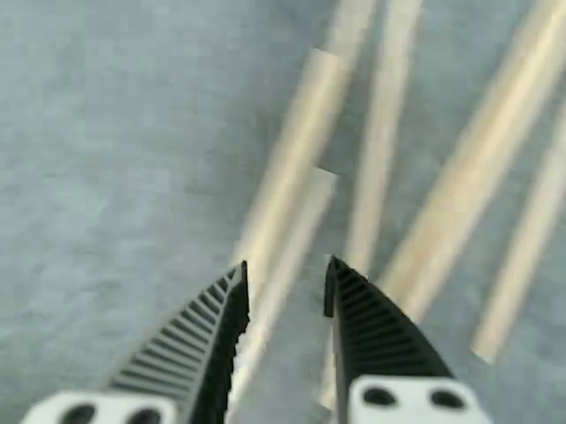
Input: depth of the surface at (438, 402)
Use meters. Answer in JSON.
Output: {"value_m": 0.073}
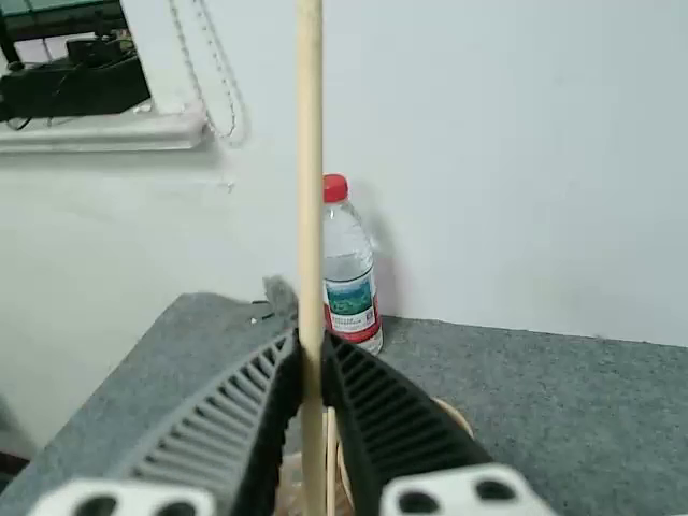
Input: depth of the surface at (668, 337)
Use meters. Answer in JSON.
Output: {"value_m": 0.529}
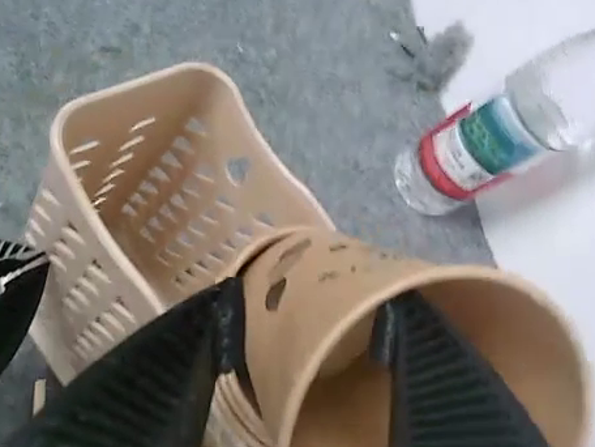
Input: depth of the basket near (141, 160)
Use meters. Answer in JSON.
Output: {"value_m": 0.269}
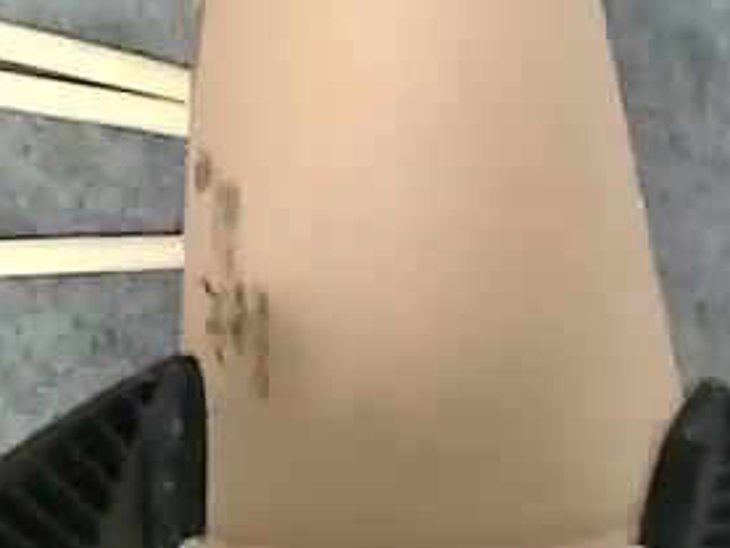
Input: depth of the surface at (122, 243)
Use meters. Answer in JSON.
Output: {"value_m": 0.188}
